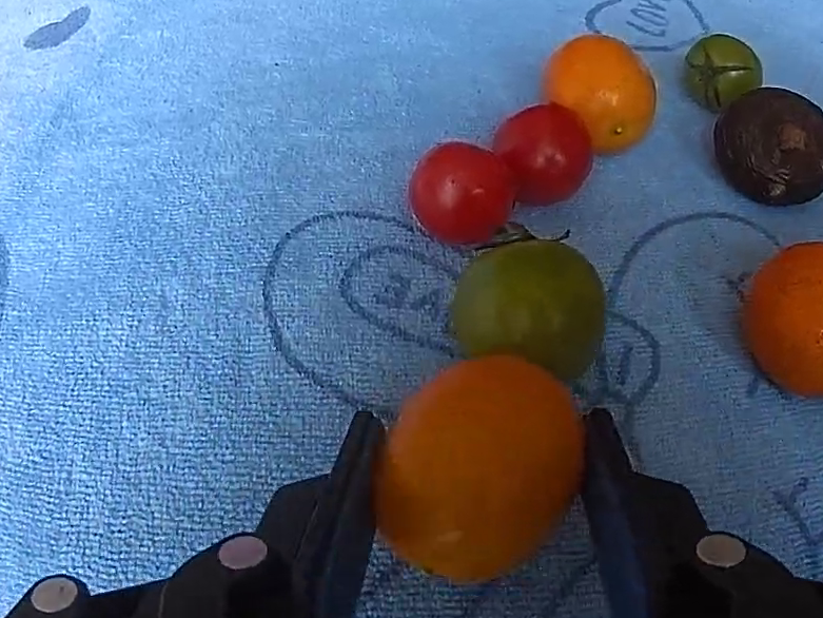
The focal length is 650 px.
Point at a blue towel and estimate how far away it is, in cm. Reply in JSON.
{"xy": [98, 283], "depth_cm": 15.6}
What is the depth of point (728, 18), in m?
0.275
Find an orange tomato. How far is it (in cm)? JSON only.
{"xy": [478, 468], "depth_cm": 10.2}
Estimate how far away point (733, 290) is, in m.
0.173
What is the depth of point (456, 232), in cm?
16.7
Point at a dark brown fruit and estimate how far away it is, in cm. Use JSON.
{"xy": [771, 135], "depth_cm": 18.4}
